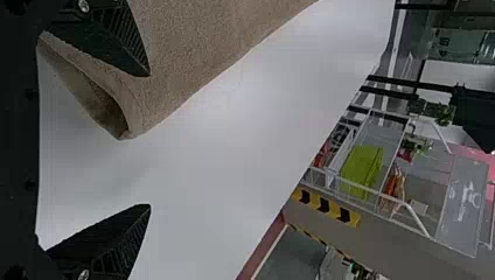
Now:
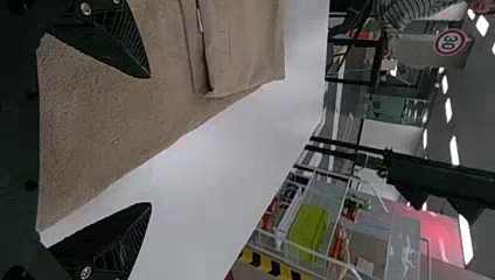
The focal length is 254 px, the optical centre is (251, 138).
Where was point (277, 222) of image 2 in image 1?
[327, 163]
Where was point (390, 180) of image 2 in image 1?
[457, 121]
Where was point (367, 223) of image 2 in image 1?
[424, 166]
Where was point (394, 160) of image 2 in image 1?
[464, 99]
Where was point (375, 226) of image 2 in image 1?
[432, 170]
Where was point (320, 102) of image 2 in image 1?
[387, 25]
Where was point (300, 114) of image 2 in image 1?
[367, 38]
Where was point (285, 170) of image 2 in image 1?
[348, 98]
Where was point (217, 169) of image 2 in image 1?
[291, 84]
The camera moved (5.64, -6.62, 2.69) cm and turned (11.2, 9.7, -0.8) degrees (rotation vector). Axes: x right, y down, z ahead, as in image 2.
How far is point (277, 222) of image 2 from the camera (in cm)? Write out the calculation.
Same point in image 1: (327, 163)
Lens distortion: small
With the camera's turn undone = (327, 163) rotated by (-11.2, -9.7, 0.8) degrees = (283, 214)
Parallax in y = 214 − 222 = -8 px, too small to triangulate
Depth by eye ≈ 210.7 cm
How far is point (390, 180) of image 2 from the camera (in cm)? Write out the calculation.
Same point in image 1: (457, 121)
Lens distortion: small
With the camera's turn undone = (457, 121) rotated by (-11.2, -9.7, 0.8) degrees = (395, 172)
Parallax in y = 172 − 180 = -8 px, too small to triangulate
Depth by eye ≈ 209.6 cm
